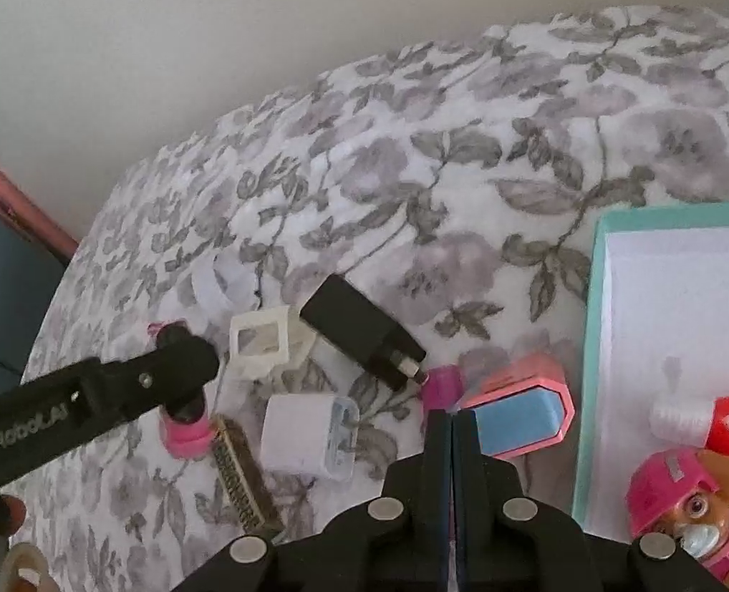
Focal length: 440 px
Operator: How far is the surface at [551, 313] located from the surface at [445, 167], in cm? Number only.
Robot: 13.1
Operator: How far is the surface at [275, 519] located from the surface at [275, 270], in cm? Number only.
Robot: 17.4
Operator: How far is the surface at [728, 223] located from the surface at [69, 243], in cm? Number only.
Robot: 161.0
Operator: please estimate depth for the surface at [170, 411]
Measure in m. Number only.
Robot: 0.149
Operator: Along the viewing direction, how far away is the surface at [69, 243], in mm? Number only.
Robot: 1242
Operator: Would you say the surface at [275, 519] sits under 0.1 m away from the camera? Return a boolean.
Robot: False
